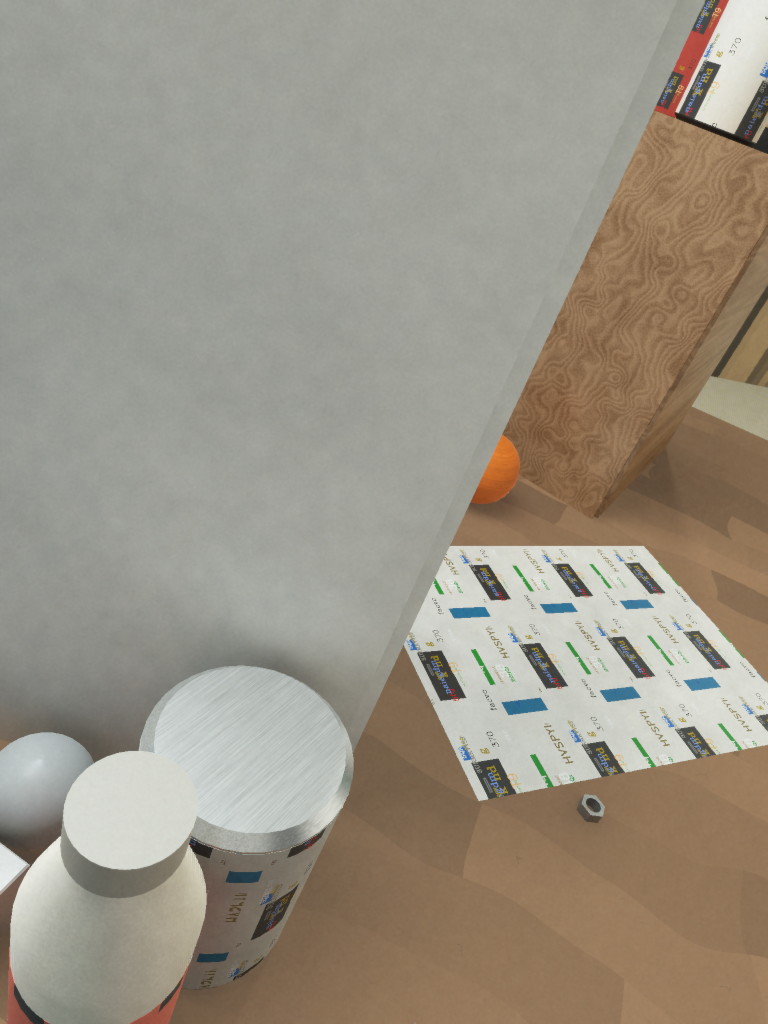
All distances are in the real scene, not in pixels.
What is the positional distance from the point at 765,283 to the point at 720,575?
31.6 centimetres

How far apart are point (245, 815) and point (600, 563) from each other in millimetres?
464

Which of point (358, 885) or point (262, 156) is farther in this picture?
point (358, 885)

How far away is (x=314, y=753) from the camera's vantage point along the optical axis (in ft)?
0.821

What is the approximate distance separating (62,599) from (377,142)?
0.204 metres

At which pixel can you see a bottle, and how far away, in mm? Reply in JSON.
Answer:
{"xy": [111, 900], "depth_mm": 167}

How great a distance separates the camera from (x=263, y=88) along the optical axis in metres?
0.178

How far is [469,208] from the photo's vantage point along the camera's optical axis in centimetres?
18.9

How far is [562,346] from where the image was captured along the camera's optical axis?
64.3 cm

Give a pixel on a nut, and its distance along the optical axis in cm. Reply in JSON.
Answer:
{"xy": [593, 805], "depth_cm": 40.8}

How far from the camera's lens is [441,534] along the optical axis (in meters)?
0.252

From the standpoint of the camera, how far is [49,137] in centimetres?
18.9

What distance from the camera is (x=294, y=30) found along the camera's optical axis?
0.171 m

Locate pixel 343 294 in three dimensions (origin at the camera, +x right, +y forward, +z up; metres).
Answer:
(-0.012, 0.205, 0.062)

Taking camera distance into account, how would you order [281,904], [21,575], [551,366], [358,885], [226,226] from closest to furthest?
1. [226,226]
2. [281,904]
3. [21,575]
4. [358,885]
5. [551,366]

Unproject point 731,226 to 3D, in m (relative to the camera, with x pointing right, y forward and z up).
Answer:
(0.262, 0.541, 0.216)

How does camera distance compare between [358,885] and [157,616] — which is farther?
[358,885]

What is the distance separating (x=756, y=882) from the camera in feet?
1.323

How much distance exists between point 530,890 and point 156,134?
1.176 ft
